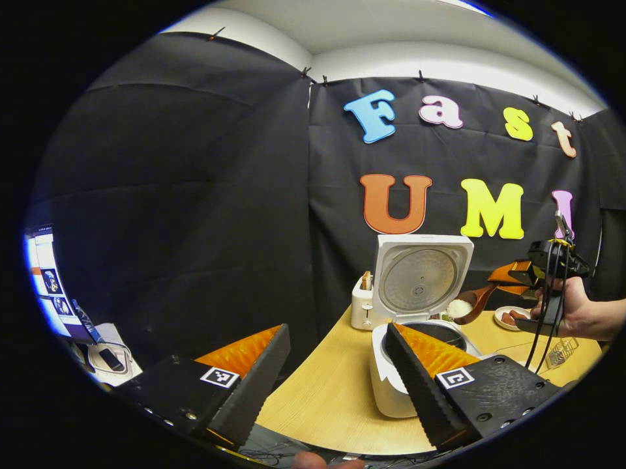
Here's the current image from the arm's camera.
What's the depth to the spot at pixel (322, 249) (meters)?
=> It's roughly 0.979 m from the lens.
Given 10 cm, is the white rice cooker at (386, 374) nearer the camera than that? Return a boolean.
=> False
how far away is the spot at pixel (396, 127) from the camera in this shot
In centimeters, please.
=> 80.3 cm.
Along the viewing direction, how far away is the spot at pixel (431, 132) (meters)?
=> Maybe 0.738 m.
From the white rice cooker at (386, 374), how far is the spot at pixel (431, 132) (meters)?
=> That's roughly 1.032 m.
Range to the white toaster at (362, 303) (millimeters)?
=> 613 mm.
